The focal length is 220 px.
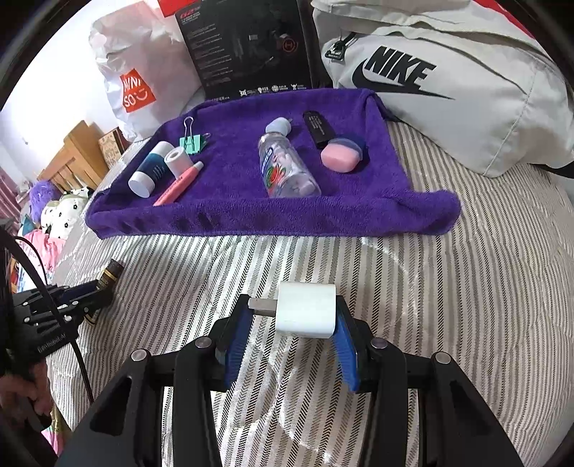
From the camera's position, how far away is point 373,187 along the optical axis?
0.529 ft

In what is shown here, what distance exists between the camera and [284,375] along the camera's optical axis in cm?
11.8

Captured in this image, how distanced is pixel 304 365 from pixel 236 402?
5.2cm

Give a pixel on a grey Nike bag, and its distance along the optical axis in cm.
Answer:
(448, 90), 13.4 cm

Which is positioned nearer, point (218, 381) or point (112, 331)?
point (218, 381)

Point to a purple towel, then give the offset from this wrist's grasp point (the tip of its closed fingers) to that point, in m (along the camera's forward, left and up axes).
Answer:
(251,216), offset (0.020, 0.029, 0.056)

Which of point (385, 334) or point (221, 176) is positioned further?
point (221, 176)

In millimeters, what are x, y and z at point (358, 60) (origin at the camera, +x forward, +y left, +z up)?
(205, -88, 242)

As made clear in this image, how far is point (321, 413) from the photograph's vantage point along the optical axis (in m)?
0.10

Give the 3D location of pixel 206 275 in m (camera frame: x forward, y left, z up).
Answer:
(0.166, 0.068, -0.025)

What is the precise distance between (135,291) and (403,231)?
0.770 feet

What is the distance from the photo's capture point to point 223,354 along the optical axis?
0.228 feet

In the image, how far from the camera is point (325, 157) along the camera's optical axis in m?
0.19

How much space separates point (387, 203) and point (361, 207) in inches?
0.67

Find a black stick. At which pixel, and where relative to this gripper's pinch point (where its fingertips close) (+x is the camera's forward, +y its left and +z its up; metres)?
(318, 129), offset (0.088, -0.028, 0.161)

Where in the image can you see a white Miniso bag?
[136, 72]

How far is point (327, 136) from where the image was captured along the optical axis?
0.21 meters

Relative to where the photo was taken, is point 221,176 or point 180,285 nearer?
point 180,285

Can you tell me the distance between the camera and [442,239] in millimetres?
143

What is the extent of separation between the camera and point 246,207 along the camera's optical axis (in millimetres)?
145

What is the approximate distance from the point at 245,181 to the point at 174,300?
129 millimetres

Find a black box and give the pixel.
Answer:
(248, 47)

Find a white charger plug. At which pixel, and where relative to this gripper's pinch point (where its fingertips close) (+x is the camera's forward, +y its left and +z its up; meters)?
(307, 309), offset (-0.032, -0.006, 0.007)
